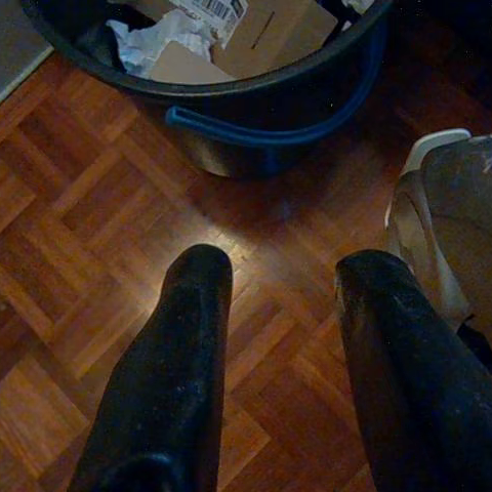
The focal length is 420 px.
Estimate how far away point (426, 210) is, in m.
0.173
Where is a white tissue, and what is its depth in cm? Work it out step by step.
Position in the image: (142, 45)
Opposite edges: (119, 50), (212, 35)
Apparent size = √((212 − 119)² + (50 − 35)²) = 94 px
True size ≈ 9.0 cm
Depth = focal length × true size ÷ apparent size = 420 × 9.0 ÷ 94 = 40.2 cm
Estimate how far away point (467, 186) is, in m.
0.144
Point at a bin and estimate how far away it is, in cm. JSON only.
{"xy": [252, 127], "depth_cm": 28.6}
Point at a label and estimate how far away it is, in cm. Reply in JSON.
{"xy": [222, 14], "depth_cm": 40.0}
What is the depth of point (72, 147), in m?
0.537
